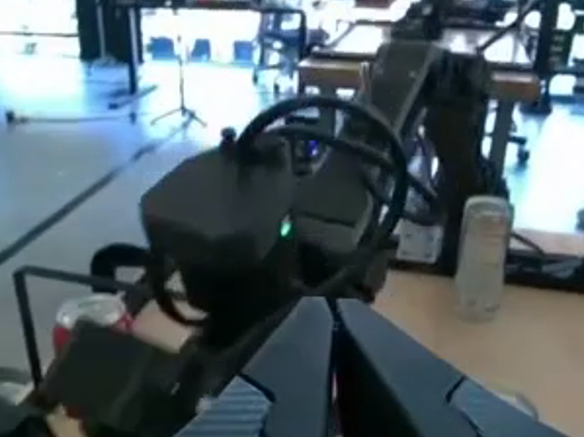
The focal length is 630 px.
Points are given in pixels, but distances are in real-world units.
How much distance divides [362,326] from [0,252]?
2.825m

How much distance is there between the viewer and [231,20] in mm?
4499

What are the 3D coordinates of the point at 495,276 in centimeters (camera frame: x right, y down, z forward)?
(22.9, 6.5, 72.3)

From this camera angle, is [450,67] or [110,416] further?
[450,67]

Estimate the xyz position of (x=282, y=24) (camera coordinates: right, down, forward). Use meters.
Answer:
(-0.070, -1.304, 4.251)

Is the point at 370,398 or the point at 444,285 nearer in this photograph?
the point at 370,398

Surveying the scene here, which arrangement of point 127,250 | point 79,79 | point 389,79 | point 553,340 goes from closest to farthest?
point 389,79 → point 553,340 → point 127,250 → point 79,79

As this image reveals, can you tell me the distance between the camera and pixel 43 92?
452.6 cm

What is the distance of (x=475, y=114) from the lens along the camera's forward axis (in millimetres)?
569

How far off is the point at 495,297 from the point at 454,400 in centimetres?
70.2

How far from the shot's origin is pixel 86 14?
174.92 inches

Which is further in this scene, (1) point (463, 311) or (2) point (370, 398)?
(1) point (463, 311)

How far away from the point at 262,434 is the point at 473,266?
2.273 feet

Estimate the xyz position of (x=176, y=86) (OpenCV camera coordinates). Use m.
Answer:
(-0.849, -0.965, 4.616)

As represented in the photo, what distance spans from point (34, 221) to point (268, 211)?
2.900 m

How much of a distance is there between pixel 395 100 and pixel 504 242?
339mm

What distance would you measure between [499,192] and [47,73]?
14.754 ft

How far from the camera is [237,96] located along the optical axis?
435.0 centimetres

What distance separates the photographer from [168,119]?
166.45 inches

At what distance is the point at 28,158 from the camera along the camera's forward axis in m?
3.677

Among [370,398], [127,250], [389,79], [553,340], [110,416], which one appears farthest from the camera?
[127,250]

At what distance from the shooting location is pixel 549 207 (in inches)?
113.82

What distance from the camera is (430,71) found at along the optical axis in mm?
467
